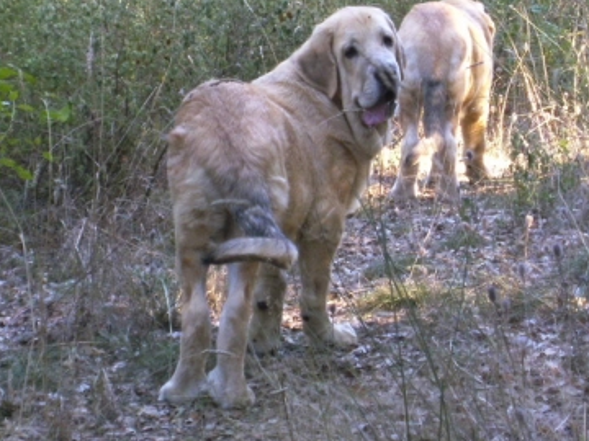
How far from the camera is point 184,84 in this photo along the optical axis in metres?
9.10

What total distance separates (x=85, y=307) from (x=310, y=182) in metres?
1.51

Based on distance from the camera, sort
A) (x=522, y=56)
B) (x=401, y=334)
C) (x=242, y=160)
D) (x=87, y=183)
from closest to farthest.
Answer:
(x=242, y=160)
(x=401, y=334)
(x=87, y=183)
(x=522, y=56)

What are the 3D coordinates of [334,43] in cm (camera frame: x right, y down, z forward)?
(21, -93, 655)

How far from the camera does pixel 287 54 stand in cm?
1006

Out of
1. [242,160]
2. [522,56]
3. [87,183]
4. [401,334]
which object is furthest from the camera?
[522,56]

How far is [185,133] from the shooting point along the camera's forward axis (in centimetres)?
585

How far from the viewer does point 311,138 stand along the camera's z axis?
20.9ft

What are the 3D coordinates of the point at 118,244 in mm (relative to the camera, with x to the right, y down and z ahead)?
(-1061, 143, 7498)

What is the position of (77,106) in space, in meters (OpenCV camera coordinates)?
(-1.49, -0.78, 8.54)

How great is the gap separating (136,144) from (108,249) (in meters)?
1.39

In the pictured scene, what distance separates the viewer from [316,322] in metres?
6.65

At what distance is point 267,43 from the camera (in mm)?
9945

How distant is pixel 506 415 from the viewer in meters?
4.37

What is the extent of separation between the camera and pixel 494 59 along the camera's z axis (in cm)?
1198

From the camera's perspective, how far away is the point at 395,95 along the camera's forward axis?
642 centimetres

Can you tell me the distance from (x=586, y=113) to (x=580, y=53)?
491 mm

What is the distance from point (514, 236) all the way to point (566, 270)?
131 cm

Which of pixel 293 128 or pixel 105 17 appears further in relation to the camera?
pixel 105 17

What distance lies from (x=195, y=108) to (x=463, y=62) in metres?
4.12

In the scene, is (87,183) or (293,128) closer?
(293,128)

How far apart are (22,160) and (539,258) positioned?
12.2ft
